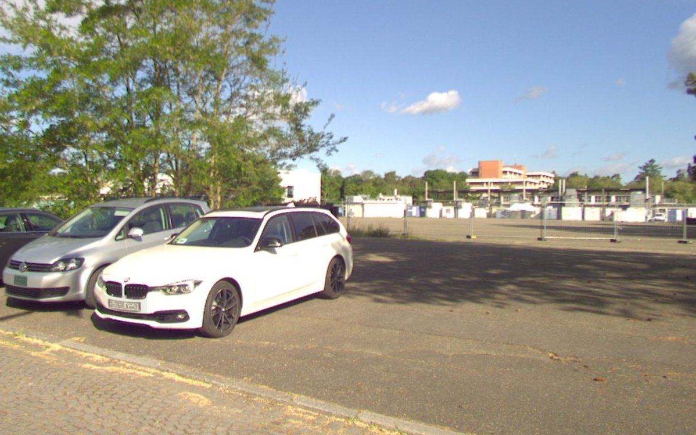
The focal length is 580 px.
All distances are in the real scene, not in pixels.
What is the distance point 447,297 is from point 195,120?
12937 mm

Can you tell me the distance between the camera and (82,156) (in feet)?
56.4

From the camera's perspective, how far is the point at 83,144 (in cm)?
1573

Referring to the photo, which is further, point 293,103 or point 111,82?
point 293,103

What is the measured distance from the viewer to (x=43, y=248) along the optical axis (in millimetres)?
7967

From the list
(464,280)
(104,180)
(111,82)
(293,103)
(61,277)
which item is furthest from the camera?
(293,103)

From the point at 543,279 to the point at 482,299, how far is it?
2780 millimetres

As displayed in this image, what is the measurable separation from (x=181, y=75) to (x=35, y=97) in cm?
544

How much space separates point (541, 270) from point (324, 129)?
11.5 metres

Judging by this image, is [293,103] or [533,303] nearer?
[533,303]

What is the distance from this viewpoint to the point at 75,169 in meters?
14.7

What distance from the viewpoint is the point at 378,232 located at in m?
31.3

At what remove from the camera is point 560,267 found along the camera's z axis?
524 inches

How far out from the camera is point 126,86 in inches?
703

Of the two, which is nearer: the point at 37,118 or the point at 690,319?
the point at 690,319

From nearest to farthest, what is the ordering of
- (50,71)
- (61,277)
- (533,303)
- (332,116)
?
(61,277), (533,303), (50,71), (332,116)

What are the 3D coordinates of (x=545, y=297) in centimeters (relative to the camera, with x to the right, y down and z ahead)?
(293, 117, 942)

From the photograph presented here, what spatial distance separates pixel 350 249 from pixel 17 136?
33.8 feet

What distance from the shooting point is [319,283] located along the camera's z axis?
28.4 feet

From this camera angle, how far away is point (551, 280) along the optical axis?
1122cm

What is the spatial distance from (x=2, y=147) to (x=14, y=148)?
294mm

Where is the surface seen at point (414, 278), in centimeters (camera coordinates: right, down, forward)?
(121, 111, 1138)

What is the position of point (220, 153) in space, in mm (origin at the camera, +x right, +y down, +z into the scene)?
(-3948, -1933, 17504)
